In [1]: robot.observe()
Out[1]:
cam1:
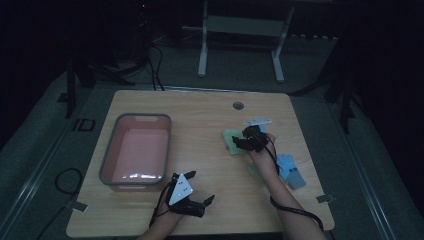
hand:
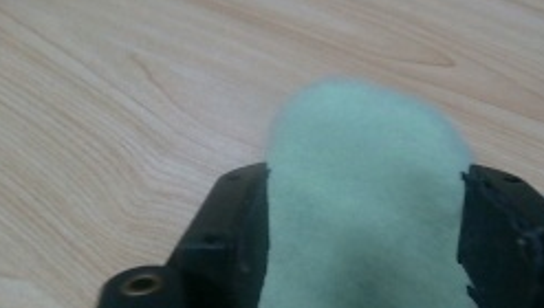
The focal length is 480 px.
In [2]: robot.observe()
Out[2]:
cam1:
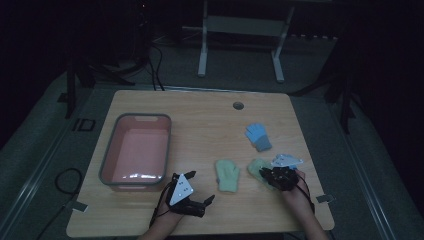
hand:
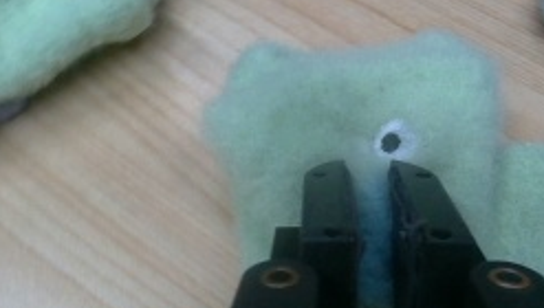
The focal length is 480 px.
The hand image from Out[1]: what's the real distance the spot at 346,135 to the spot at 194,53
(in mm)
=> 94 mm
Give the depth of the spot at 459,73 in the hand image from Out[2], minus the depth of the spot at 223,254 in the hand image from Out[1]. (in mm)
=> 25 mm
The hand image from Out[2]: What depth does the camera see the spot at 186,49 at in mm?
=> 151 mm
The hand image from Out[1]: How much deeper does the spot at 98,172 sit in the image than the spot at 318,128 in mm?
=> 30 mm
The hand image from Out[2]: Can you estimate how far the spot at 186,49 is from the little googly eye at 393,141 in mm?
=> 82 mm
